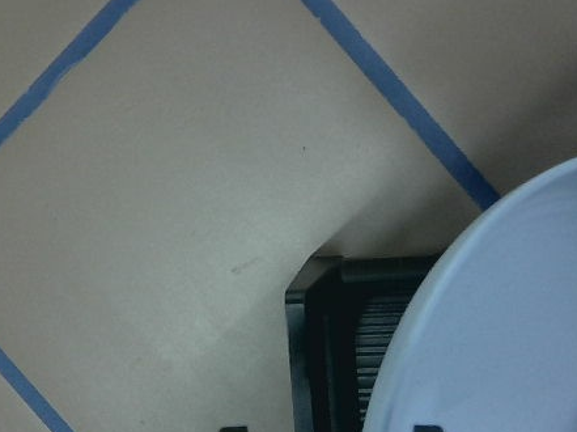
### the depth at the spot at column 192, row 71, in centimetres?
28.7

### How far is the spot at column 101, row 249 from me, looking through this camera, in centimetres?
30.5

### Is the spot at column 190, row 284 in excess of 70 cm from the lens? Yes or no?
no

